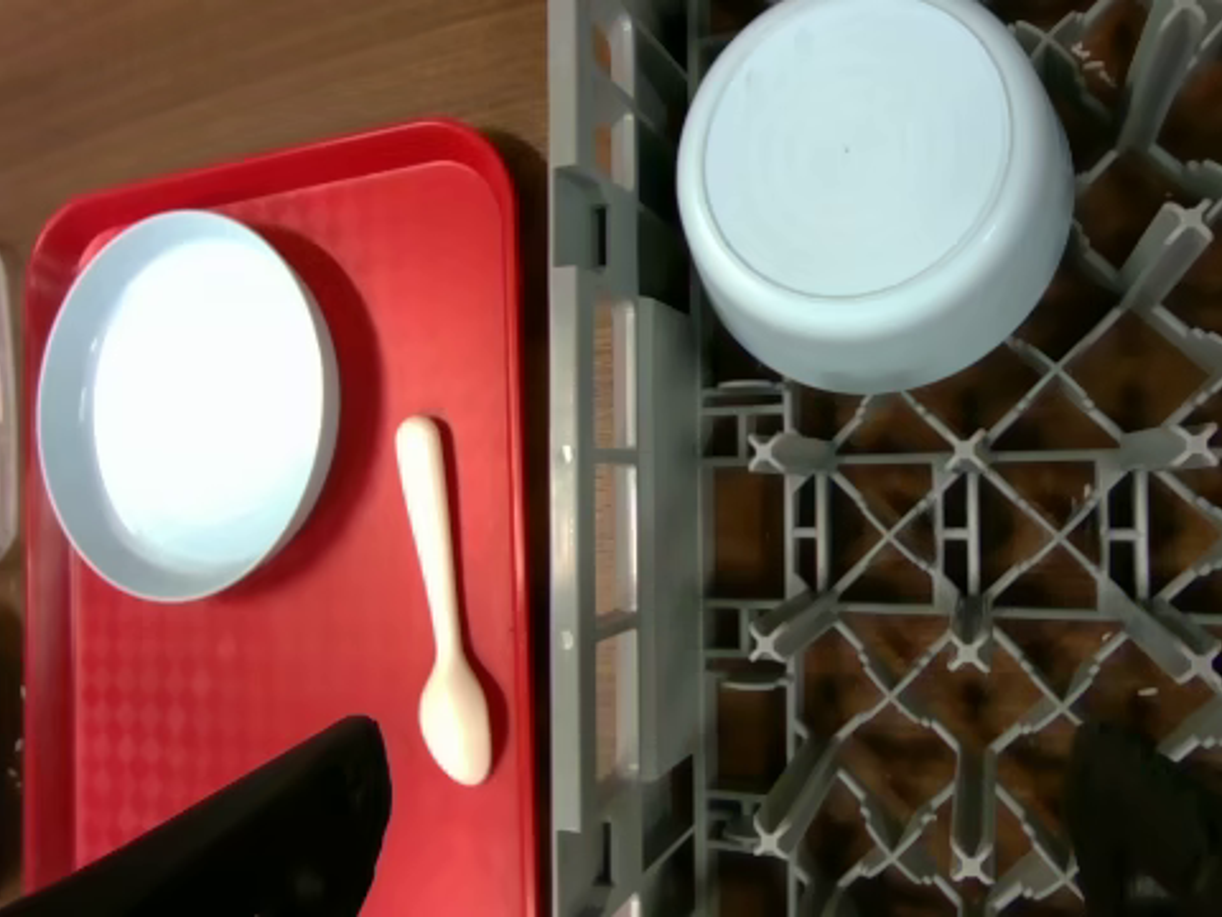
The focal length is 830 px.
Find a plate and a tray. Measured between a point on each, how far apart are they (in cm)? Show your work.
Plate: at (187, 385), depth ~ 40.5 cm
Tray: at (176, 691), depth ~ 40.6 cm
Offset across the image ~ 15.2 cm
Depth offset = 40.6 - 40.5 = 0.1 cm
Straight-line distance = sqrt(offset across the image**2 + depth offset**2) = sqrt(15.2**2 + 0.1**2) = 15.2 cm
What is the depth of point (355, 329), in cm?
37.7
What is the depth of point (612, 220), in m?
0.26
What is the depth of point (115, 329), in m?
0.42
